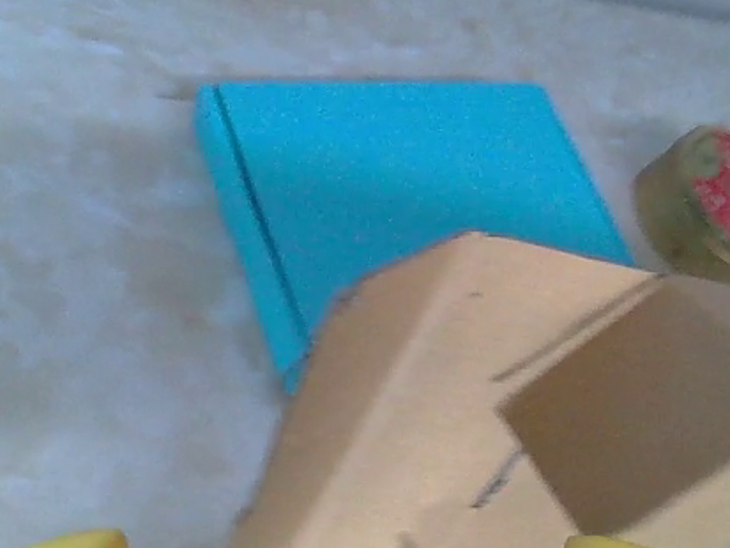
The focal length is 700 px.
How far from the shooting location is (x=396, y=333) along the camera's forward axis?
0.158m

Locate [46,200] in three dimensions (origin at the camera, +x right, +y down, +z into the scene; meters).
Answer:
(-0.126, -0.029, 0.271)

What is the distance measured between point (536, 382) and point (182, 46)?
9.85 inches

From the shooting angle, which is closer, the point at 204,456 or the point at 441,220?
the point at 204,456

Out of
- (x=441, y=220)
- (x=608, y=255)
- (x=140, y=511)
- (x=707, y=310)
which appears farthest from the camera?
(x=608, y=255)

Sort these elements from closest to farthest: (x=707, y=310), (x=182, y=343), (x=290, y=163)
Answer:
(x=707, y=310) → (x=182, y=343) → (x=290, y=163)

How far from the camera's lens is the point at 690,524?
15.8 centimetres

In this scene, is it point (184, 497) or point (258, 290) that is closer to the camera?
point (184, 497)

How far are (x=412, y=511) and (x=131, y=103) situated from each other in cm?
21.6

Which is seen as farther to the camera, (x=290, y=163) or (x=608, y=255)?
(x=608, y=255)

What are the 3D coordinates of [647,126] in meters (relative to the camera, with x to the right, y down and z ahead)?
(0.194, -0.101, 0.488)

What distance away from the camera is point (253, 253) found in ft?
0.918

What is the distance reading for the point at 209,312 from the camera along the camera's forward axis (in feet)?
0.916

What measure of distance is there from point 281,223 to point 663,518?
0.179 m

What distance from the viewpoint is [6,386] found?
232mm

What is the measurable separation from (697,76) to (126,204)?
18.20 inches

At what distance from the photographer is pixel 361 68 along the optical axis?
388 millimetres

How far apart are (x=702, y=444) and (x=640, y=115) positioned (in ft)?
1.290

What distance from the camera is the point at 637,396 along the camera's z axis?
0.160 meters

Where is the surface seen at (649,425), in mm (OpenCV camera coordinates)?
(63, 34, 154)

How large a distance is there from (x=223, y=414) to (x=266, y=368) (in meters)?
0.027

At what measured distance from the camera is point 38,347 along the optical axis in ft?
0.798

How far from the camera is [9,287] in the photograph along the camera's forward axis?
0.249m
